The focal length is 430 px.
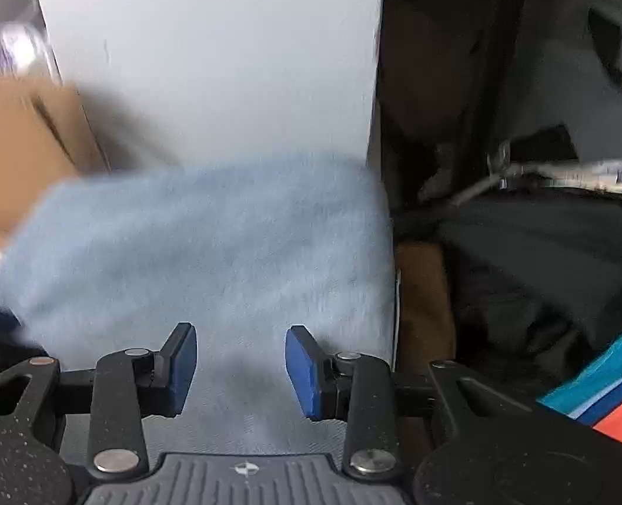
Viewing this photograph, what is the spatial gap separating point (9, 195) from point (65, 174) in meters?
0.113

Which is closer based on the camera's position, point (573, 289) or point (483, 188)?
point (573, 289)

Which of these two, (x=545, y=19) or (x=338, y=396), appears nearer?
(x=338, y=396)

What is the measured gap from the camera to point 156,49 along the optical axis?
26.4cm

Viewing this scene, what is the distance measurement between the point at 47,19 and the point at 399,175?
0.444 metres

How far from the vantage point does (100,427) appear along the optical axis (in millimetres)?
64

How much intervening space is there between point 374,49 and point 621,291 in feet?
0.648

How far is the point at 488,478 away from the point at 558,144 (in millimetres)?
435

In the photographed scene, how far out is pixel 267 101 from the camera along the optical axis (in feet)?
0.938

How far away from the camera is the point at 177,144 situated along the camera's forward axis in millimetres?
322

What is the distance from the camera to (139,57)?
0.270 meters

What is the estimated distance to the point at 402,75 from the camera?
51.8 centimetres

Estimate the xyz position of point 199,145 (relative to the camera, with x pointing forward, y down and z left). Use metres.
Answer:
(0.320, -0.082, 0.084)

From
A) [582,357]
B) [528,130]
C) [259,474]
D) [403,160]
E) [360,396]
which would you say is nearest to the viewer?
[259,474]

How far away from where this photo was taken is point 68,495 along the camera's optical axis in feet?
0.156

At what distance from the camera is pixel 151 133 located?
12.48 inches

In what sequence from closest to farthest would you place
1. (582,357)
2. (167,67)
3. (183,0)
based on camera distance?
(582,357) < (183,0) < (167,67)

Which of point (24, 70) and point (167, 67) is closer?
point (167, 67)

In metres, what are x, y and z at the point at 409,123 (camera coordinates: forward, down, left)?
(0.550, -0.167, -0.132)

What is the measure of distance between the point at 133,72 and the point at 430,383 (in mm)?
290

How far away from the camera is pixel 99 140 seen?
1.076 feet

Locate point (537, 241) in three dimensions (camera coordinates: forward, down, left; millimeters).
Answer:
(224, -5, -128)

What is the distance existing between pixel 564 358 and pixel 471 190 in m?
0.244
